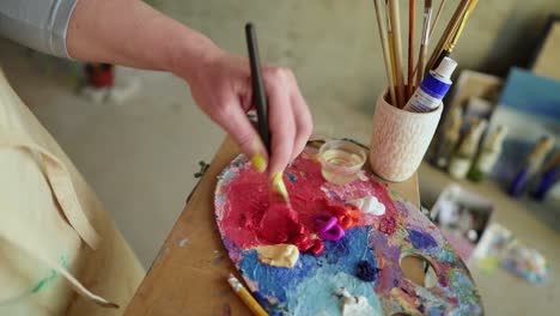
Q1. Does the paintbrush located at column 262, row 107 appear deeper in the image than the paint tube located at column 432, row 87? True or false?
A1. false

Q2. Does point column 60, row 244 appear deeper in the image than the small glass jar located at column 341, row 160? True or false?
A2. false

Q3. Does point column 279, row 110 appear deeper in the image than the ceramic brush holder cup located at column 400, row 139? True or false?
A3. false

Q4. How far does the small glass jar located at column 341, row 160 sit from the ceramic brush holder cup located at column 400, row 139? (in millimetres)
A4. ~77 mm

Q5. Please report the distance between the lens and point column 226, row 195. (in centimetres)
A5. ~59.8 cm

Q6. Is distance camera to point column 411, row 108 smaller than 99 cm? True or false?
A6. true

